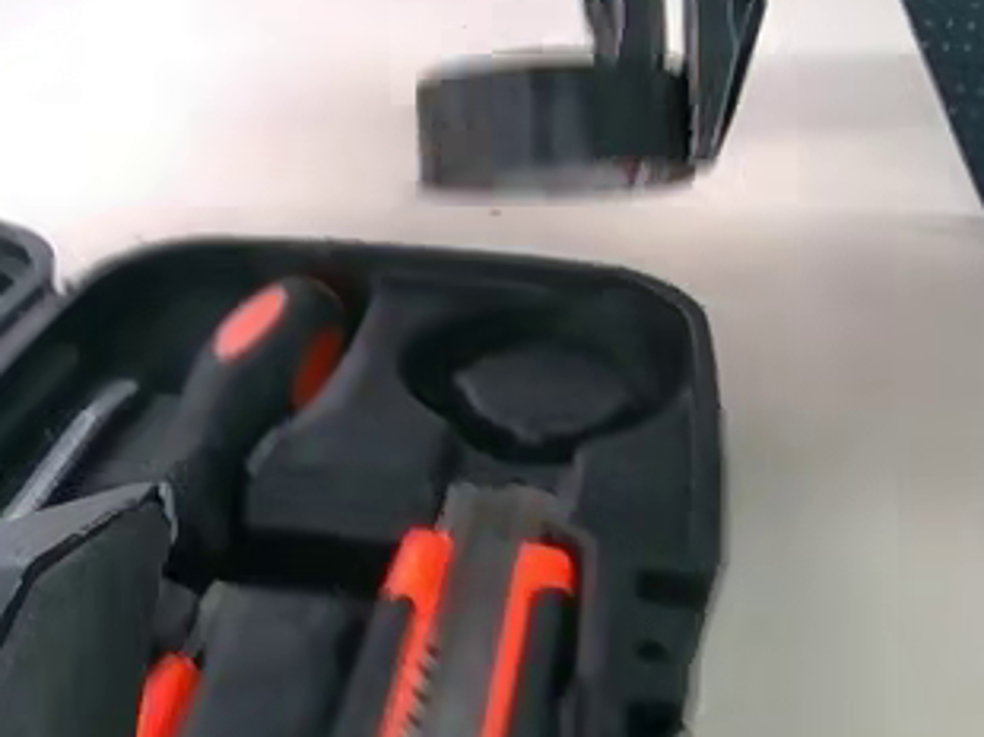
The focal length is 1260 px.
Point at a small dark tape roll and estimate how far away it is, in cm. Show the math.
Location: (538, 125)
Edges: (552, 61), (552, 189)
Span in pixels = 189 − 61 = 128 px
Real span ≈ 2.2 cm
Depth = focal length × real span ÷ span in pixels = 1260 × 2.2 ÷ 128 = 21.7 cm
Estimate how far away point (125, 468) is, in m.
0.233
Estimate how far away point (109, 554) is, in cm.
9.0
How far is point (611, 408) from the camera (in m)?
0.252
